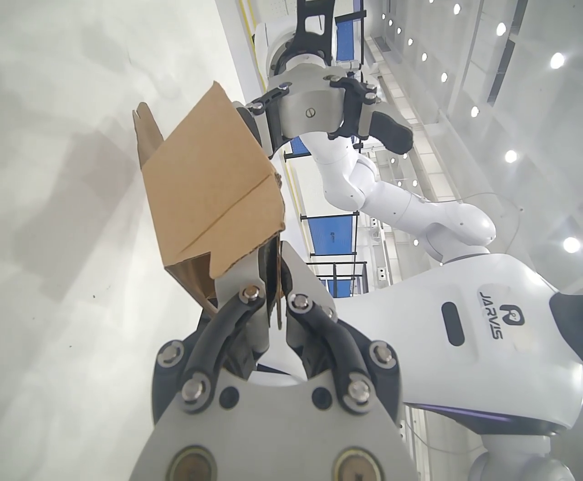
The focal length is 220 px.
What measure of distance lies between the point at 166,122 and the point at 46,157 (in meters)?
0.170

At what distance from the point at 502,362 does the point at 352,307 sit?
25.2 centimetres

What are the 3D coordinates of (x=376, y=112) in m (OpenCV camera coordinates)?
(0.073, -0.098, 0.158)

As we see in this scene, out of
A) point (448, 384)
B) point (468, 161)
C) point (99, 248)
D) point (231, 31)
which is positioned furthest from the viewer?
point (468, 161)

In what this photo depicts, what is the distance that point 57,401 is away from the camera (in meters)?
0.155

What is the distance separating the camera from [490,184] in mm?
3846

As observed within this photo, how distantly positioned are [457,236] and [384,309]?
0.242 m

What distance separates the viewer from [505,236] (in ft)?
11.925

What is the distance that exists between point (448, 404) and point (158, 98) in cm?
61.8

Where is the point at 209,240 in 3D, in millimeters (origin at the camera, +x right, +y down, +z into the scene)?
(-34, -2, 106)

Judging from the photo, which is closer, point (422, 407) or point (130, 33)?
point (130, 33)

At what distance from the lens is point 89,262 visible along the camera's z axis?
192 millimetres

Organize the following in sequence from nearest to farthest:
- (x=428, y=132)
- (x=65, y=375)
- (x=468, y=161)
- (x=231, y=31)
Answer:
1. (x=65, y=375)
2. (x=231, y=31)
3. (x=468, y=161)
4. (x=428, y=132)

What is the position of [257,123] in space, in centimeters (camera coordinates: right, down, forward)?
(-1.7, -9.7, 17.1)

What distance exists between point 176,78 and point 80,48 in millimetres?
153

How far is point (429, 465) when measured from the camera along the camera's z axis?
3.875 m

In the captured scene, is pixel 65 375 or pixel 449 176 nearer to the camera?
pixel 65 375

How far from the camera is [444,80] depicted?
440.2cm

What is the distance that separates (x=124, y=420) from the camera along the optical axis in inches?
8.35

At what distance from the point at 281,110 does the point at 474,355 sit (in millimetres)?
413

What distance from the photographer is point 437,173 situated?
16.011 ft

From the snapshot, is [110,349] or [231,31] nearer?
[110,349]

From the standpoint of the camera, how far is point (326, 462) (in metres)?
0.047
